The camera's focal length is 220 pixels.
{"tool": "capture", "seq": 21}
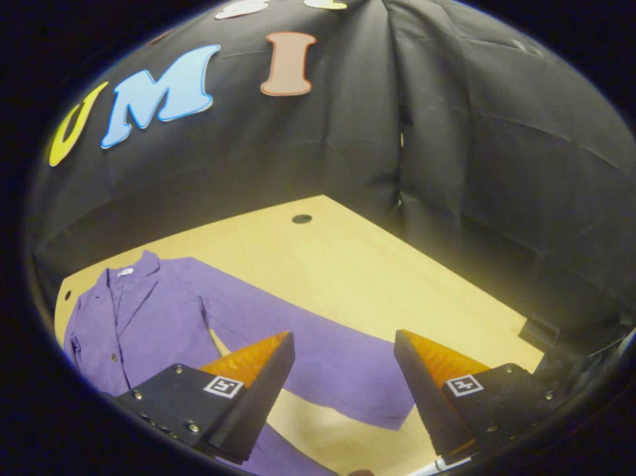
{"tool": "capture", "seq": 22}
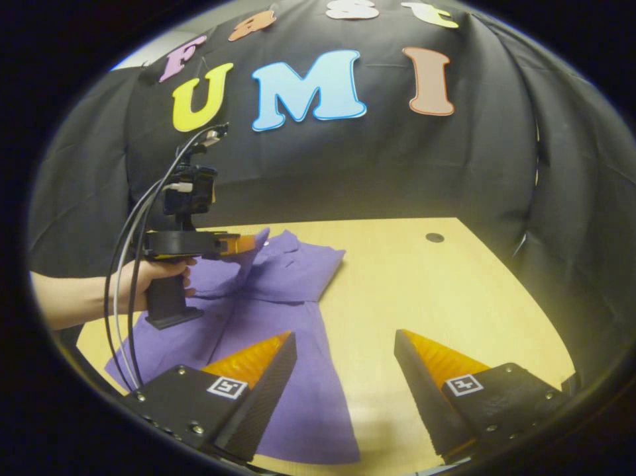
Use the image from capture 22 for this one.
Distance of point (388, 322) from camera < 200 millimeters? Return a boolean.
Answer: false
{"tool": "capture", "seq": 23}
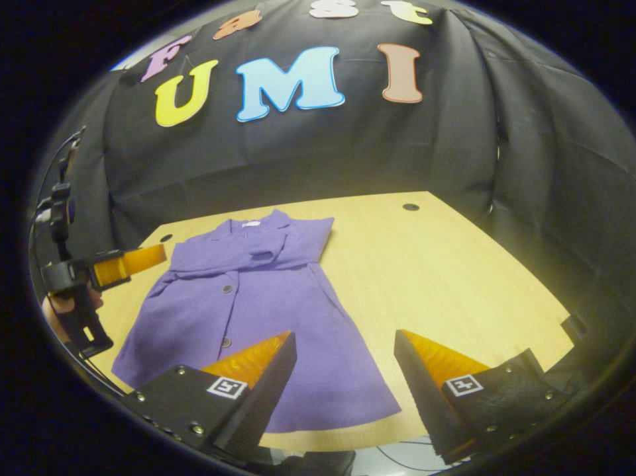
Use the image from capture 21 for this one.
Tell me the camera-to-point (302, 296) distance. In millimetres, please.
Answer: Maybe 306 millimeters.
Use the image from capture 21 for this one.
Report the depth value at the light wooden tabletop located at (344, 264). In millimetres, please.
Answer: 364 millimeters from the camera.
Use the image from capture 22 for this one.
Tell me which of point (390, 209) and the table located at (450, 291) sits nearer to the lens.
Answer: The table located at (450, 291).
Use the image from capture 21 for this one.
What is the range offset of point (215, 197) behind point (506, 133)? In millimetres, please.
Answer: Roughly 254 millimeters farther from the camera.
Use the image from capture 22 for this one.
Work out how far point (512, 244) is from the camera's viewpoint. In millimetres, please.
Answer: Roughly 484 millimeters.
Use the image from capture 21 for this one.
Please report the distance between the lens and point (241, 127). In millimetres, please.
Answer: Close to 461 millimeters.
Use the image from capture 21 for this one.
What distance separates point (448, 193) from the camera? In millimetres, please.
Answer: Approximately 500 millimeters.
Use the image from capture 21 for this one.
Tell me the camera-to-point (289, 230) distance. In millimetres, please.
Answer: 485 millimeters, roughly.
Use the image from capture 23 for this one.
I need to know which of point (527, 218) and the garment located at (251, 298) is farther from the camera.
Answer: I'd go with point (527, 218).
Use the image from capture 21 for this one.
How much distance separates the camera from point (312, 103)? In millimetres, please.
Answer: 497 millimeters from the camera.
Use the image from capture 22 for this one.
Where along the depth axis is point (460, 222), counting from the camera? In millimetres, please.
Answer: The depth is 556 millimeters.
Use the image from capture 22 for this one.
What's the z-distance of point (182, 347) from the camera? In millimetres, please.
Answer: It's about 255 millimeters away.
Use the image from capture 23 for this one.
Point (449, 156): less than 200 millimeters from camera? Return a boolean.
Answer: false
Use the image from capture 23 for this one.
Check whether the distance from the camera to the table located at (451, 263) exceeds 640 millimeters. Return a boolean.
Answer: false
